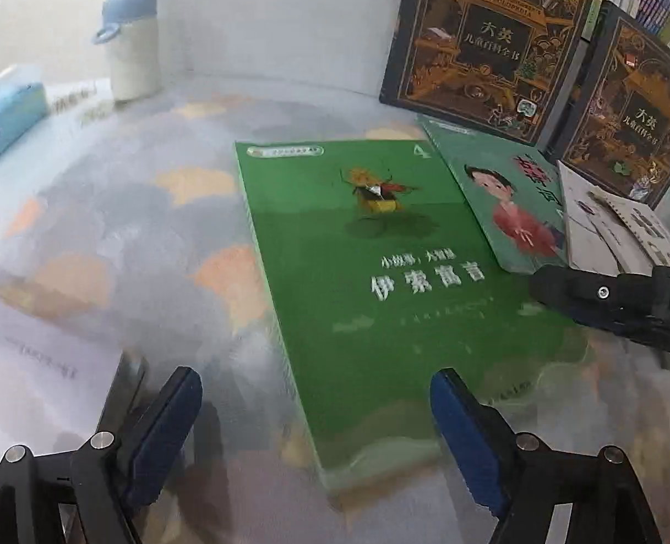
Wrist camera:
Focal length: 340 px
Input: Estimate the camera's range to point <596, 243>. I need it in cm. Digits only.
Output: 22.4
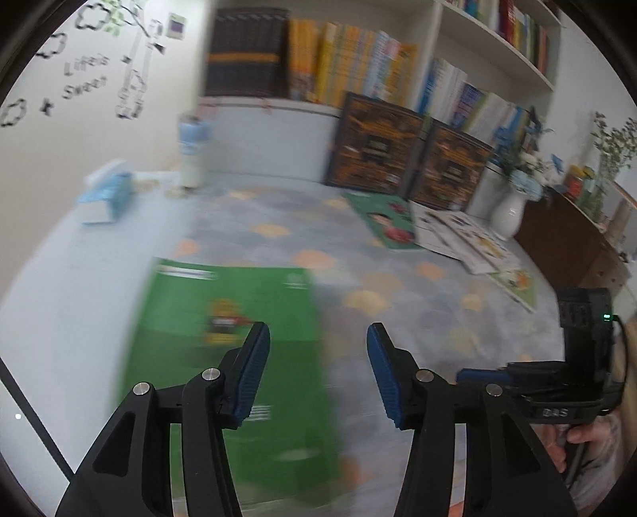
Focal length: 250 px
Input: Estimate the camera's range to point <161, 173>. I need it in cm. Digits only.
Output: 50.1
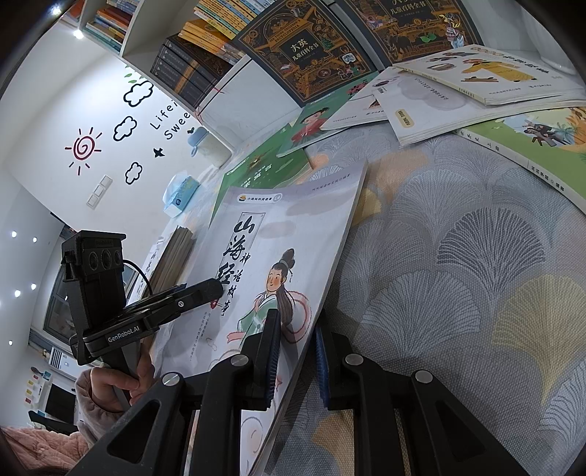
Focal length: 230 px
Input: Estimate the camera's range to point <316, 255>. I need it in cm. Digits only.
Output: 14.4
